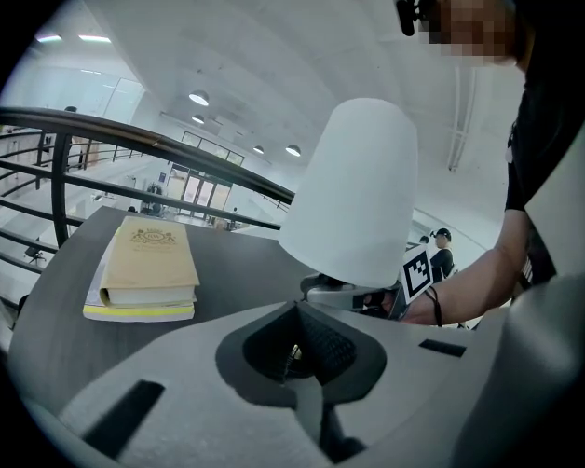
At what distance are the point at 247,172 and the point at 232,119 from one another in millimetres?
5984

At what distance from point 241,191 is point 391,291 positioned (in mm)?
7529

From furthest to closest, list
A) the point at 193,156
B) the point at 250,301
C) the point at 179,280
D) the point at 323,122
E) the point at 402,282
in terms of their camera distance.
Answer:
the point at 323,122 → the point at 193,156 → the point at 250,301 → the point at 179,280 → the point at 402,282

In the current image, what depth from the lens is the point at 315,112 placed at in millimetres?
3230

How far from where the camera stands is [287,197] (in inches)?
29.95

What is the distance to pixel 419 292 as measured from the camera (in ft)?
0.503

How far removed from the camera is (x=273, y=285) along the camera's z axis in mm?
417

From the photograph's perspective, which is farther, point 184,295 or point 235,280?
point 235,280

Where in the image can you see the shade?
(355, 192)

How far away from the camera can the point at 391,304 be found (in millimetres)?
166

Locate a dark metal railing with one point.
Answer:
(136, 136)

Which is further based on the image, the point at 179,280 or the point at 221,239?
the point at 221,239

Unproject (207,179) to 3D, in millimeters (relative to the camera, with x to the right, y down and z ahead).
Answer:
(-4253, -2712, 6167)

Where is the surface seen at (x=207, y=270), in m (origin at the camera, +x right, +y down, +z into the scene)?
(-0.222, 0.096, 0.330)

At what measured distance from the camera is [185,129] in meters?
4.423

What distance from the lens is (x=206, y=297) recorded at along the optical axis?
0.261m

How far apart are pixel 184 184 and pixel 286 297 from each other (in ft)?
25.775

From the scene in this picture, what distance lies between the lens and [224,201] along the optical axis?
22.767 feet

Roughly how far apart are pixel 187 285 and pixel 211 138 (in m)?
7.415
